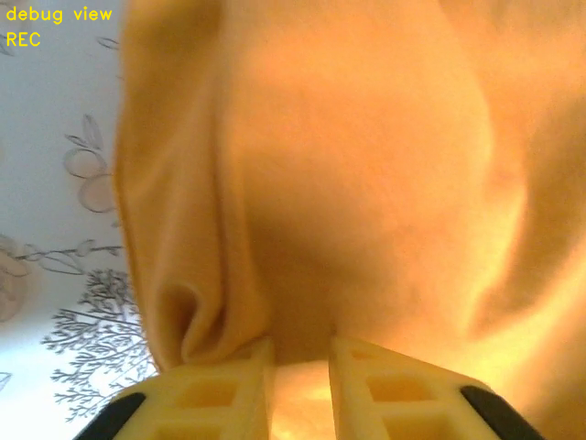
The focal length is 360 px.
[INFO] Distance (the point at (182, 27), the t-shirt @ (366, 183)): 73 millimetres
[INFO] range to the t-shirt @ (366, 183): 112 millimetres
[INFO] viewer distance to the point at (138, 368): 117 millimetres
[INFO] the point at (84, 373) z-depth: 111 millimetres
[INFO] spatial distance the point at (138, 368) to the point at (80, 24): 108 millimetres
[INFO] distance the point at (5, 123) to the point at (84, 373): 77 millimetres
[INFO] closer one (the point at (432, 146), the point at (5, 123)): the point at (5, 123)
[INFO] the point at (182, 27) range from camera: 106 millimetres
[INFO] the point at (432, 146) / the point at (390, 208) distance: 28 millimetres
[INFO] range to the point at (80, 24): 104 millimetres
